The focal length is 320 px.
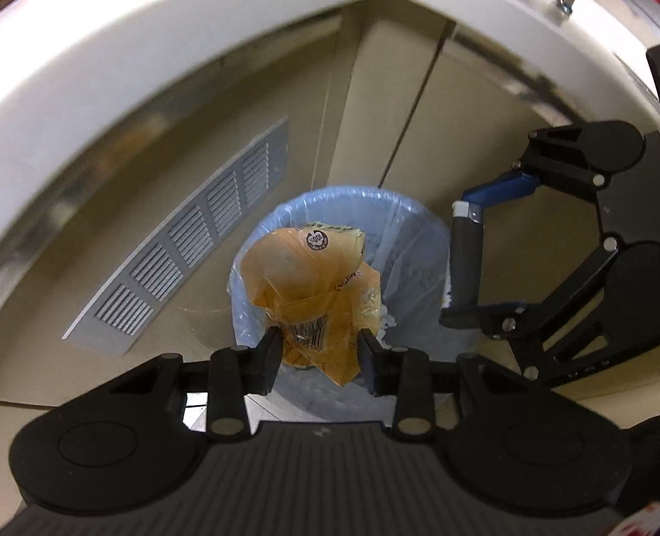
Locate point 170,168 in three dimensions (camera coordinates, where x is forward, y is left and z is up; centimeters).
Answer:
(15.5, 8.7, 5.4)

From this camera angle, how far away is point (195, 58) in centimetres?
9.4

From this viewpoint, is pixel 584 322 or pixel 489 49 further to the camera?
pixel 489 49

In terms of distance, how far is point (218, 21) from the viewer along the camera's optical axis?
0.089 meters

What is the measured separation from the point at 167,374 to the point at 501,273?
1.183 ft

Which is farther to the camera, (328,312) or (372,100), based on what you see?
(372,100)

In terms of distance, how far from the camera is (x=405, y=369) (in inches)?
3.50

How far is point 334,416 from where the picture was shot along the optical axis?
0.244 metres

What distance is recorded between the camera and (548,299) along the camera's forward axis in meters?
0.119

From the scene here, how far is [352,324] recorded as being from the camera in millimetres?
149

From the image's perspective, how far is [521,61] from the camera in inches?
6.26

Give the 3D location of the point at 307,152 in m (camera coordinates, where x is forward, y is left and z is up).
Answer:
(0.304, 0.022, 0.114)

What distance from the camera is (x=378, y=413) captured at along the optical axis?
0.261 metres

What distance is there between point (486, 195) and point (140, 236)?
21.9 cm

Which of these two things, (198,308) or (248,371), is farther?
(198,308)

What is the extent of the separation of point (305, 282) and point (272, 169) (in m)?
0.151

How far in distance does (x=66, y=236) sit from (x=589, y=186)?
0.259m

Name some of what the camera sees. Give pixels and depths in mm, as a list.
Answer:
- orange wrapper [313, 286]: 149 mm
